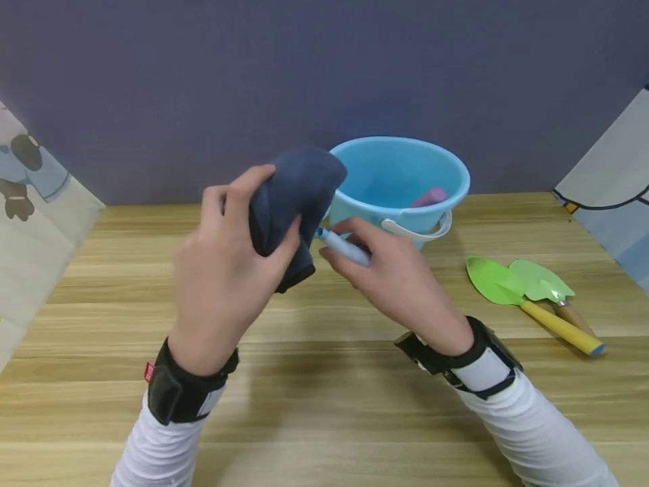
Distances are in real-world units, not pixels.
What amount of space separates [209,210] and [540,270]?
57.3cm

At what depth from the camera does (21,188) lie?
0.46m

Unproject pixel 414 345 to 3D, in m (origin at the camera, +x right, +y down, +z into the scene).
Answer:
(0.089, 0.114, 0.331)

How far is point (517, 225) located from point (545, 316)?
0.769ft

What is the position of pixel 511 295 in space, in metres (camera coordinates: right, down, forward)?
(0.297, 0.093, 0.544)

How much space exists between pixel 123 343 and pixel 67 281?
0.623ft

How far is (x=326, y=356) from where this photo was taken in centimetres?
46.2

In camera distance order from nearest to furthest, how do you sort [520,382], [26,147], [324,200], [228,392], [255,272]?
[255,272] < [324,200] < [520,382] < [228,392] < [26,147]

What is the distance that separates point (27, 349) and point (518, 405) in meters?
0.63

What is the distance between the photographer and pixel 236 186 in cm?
21.1

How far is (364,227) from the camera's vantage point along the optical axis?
0.31m

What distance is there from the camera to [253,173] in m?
0.22

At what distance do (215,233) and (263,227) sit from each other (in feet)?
0.12

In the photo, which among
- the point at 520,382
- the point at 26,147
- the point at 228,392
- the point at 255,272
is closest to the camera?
the point at 255,272

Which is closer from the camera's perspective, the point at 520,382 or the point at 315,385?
the point at 520,382

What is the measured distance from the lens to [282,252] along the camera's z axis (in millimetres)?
249

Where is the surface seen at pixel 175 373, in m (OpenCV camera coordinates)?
(-0.111, 0.108, 0.224)

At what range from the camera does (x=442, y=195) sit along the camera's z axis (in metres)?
0.45

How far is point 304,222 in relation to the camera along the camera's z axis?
270 millimetres

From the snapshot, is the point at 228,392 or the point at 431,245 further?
the point at 431,245

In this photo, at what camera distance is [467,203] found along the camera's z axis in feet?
2.40

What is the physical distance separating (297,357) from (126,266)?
378 millimetres
